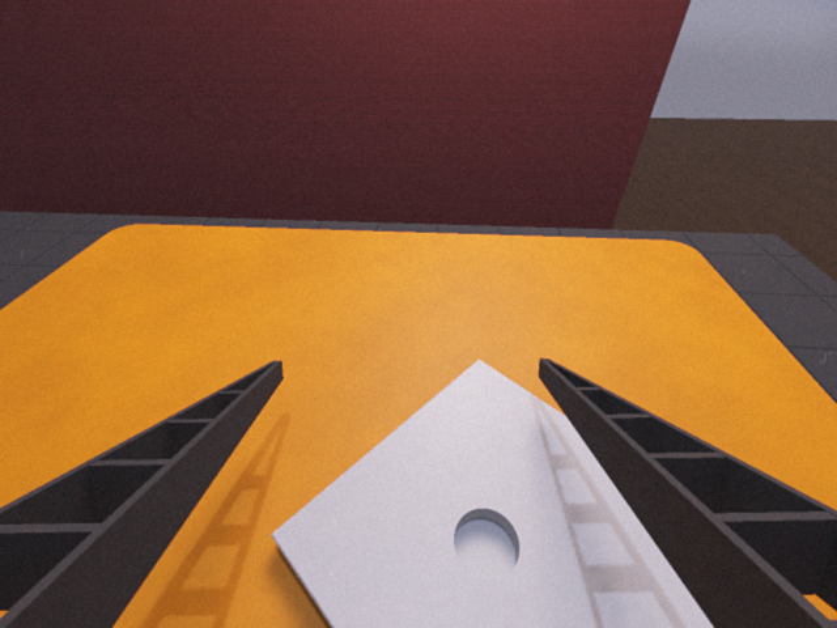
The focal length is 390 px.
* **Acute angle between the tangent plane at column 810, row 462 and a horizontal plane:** 0 deg
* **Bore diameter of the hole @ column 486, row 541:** 2.0 cm
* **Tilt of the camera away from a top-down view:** 50 deg
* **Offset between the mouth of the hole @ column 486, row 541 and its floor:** 0.7 cm
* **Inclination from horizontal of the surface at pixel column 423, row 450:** 0 deg
